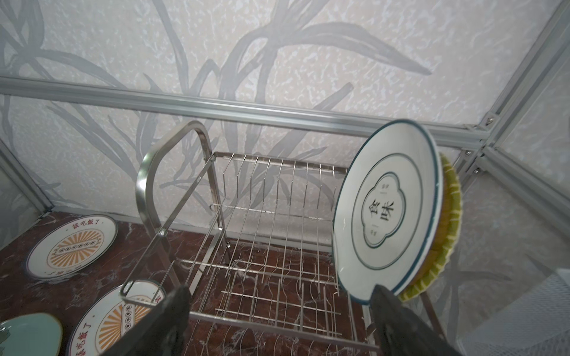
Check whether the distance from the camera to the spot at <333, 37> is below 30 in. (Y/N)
Y
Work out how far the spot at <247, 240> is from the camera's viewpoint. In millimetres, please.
The distance from the camera to the spot at <247, 240> is 632 mm.
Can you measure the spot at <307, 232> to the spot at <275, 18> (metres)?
The distance of the spot at <307, 232> from the spot at <275, 18> is about 0.521 m.
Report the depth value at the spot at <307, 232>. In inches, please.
Relative to the camera, the spot at <307, 232> sits at a depth of 25.2 in.
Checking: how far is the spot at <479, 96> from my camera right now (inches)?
Along the camera's viewing axis, the spot at <479, 96> is 14.3 in out.
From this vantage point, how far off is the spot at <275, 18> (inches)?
The distance between the lens and the spot at <275, 18> is 13.5 in.
